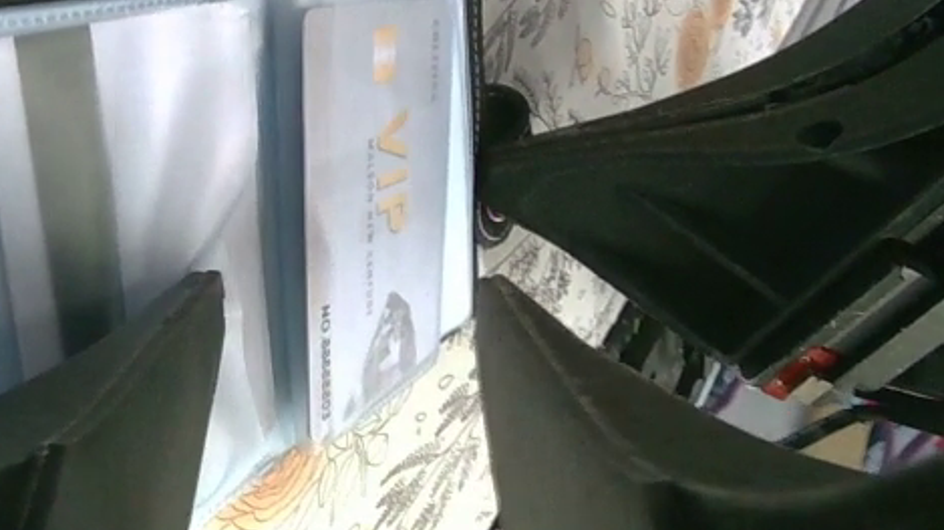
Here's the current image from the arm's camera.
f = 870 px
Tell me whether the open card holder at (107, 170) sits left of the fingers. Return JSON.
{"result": true}
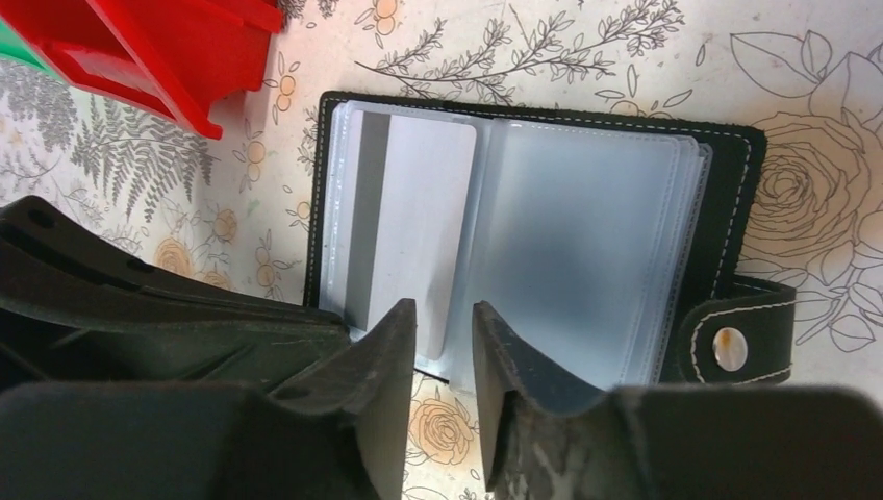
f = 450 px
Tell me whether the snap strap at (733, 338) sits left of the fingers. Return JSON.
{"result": false}
